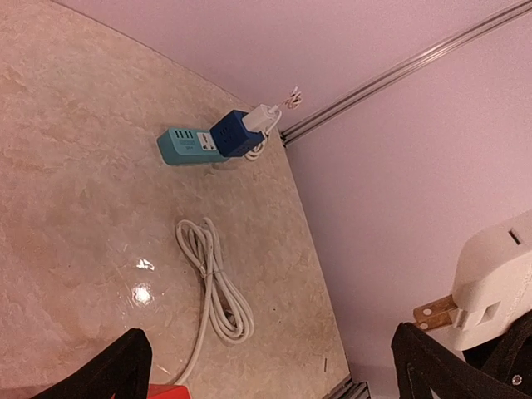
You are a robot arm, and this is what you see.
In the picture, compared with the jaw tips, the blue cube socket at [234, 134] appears higher.
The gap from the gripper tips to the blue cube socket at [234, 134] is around 16 inches.
